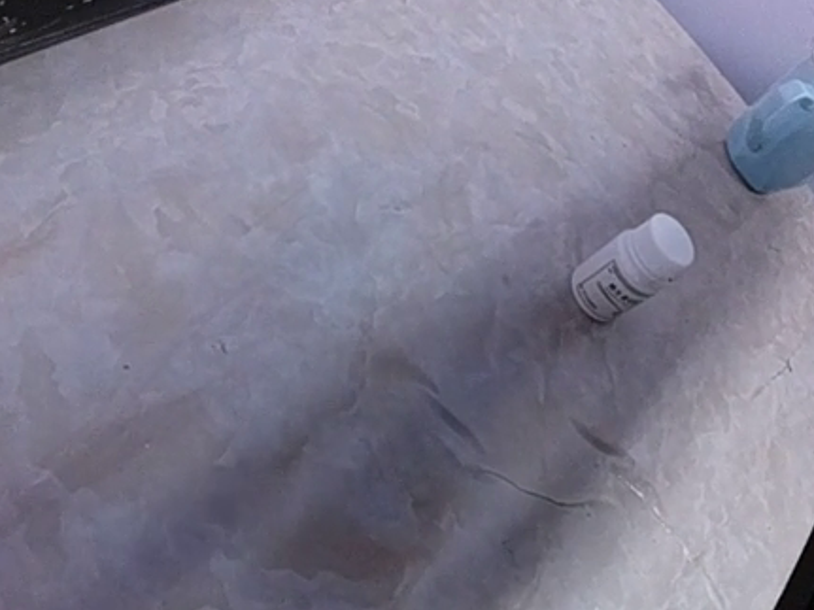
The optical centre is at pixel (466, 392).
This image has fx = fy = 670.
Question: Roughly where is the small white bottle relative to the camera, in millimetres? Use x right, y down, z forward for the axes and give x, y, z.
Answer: (84, -63, 293)

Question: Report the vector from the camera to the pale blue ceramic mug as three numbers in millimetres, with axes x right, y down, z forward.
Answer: (244, -192, 405)

